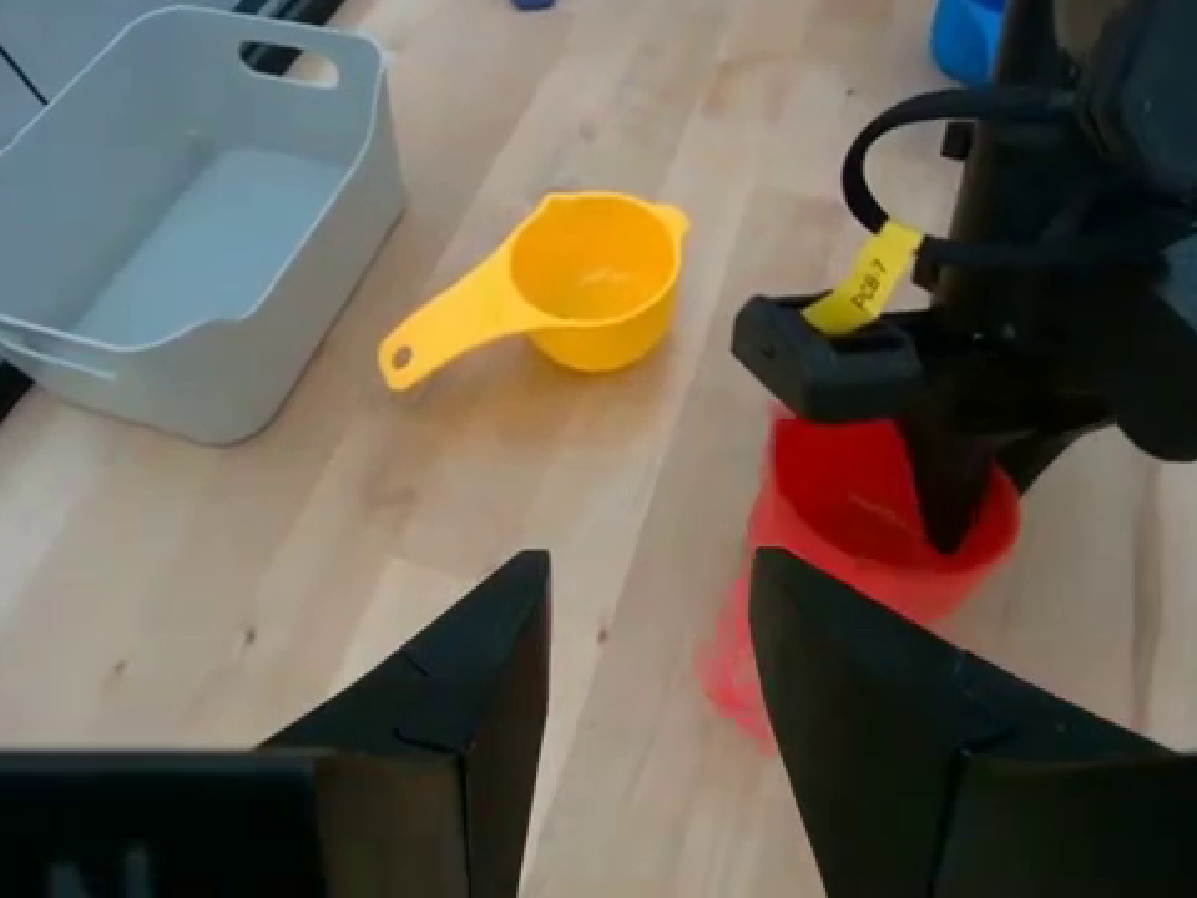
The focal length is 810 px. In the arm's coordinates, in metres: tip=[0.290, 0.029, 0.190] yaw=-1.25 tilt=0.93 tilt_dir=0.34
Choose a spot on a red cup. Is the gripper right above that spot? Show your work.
Red cup: at (879, 507)
Where the gripper would land: (630, 829)
Offset right in the image ≈ 0.097 m
Offset up in the image ≈ 0.107 m
Image right, in the arm's axes = (cos(yaw), sin(yaw)) = (cos(-1.25), sin(-1.25)) = (0.315, -0.949)
Image up, in the arm's axes = (-sin(yaw), cos(yaw)) = (0.949, 0.315)
Move = offset right × image right + offset up × image up = 0.097 × (0.315, -0.949) + 0.107 × (0.949, 0.315) = (0.132, -0.058) m
Goal = tip + move = (0.290, 0.029) + (0.132, -0.058) = (0.422, -0.029) m
Distance to move = √(0.132² + (-0.058)²) = 0.144 m
Lined up (within 0.02 m)? 0.144 ≥ 0.02, so no
